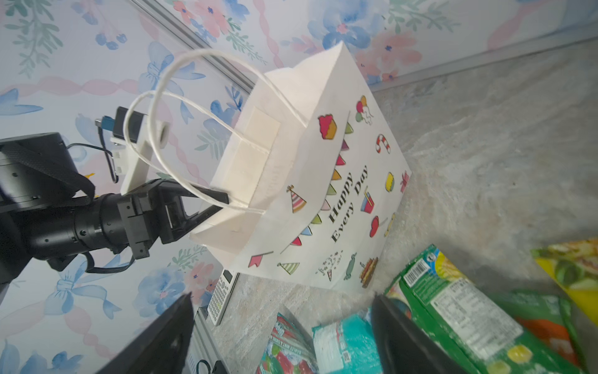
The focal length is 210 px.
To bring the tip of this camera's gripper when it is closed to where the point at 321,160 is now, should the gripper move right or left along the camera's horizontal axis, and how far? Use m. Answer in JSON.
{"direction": "right", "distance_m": 0.035}

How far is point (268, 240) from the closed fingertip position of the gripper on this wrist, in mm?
93

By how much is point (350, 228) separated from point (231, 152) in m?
0.173

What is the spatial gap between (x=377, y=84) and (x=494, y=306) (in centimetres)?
45.1

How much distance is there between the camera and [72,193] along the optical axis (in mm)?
226

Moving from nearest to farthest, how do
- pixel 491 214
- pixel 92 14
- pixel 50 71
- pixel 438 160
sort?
pixel 491 214 → pixel 438 160 → pixel 50 71 → pixel 92 14

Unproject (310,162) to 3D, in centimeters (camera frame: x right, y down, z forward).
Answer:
(2.3, -1.9, 17.8)

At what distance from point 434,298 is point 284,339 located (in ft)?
0.893

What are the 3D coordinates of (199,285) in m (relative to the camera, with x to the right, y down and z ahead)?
(-0.287, 0.316, 0.723)

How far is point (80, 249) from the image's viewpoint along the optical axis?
0.230m

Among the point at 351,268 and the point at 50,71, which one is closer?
the point at 351,268

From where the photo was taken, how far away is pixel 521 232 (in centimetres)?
24.5

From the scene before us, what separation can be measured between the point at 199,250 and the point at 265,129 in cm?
56.9

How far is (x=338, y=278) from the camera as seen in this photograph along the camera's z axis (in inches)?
10.76

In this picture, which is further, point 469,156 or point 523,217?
point 469,156

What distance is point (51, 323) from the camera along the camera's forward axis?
50.7 cm

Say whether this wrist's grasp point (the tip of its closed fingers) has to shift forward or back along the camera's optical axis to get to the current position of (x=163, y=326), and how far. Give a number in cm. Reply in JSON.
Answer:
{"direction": "back", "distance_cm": 3.0}

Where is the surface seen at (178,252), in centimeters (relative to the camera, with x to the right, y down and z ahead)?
(-33.2, 19.4, 66.8)

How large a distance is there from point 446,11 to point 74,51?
75.5 cm

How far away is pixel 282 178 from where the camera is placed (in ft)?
1.002

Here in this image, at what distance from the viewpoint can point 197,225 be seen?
26.5cm

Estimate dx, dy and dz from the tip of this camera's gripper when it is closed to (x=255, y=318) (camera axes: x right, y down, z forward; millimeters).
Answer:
(-68, 253, 422)

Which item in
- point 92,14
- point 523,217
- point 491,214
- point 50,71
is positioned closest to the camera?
point 523,217

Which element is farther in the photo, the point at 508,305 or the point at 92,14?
the point at 92,14

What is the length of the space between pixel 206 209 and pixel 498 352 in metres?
0.336

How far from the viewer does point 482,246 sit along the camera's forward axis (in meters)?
0.265

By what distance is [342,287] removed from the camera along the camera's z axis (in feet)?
0.948
